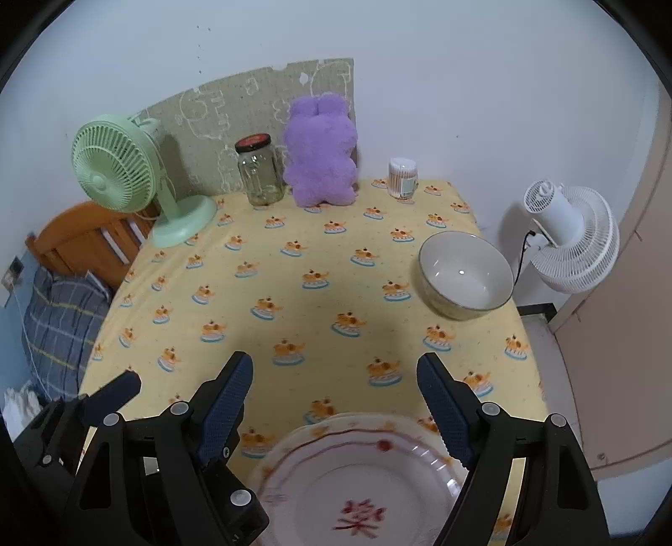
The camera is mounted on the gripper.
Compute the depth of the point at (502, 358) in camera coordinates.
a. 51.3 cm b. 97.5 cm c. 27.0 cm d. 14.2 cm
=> c. 27.0 cm
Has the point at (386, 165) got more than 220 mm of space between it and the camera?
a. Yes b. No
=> a. Yes
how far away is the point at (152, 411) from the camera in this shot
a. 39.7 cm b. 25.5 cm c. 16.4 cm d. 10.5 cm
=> b. 25.5 cm
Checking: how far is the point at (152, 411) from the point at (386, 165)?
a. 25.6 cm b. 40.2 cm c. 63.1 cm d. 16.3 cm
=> c. 63.1 cm
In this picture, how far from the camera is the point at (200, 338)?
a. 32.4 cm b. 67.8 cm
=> a. 32.4 cm
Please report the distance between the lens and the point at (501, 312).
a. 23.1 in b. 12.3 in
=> b. 12.3 in
